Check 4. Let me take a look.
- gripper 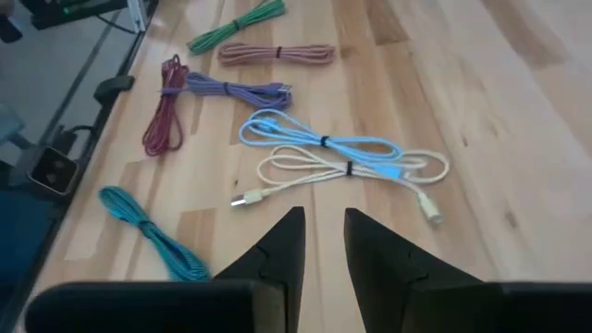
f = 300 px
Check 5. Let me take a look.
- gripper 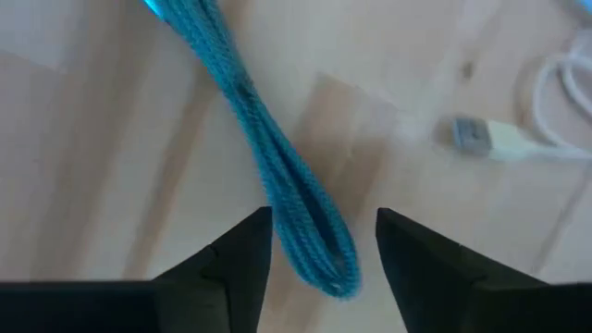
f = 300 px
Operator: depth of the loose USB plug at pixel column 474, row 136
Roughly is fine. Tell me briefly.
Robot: Estimated at 13 cm.
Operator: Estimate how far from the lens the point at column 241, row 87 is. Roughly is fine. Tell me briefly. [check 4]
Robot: Roughly 36 cm.
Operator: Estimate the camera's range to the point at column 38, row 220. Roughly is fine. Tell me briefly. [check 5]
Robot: Roughly 13 cm.
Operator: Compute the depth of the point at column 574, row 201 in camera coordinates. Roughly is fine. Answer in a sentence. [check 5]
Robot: It's 14 cm away.
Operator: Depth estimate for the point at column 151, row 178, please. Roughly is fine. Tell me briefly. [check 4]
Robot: About 33 cm from the camera.
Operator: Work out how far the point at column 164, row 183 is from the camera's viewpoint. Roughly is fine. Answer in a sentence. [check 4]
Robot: It's about 32 cm away.
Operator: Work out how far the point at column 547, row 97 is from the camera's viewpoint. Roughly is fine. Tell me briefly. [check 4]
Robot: Depth: 27 cm.
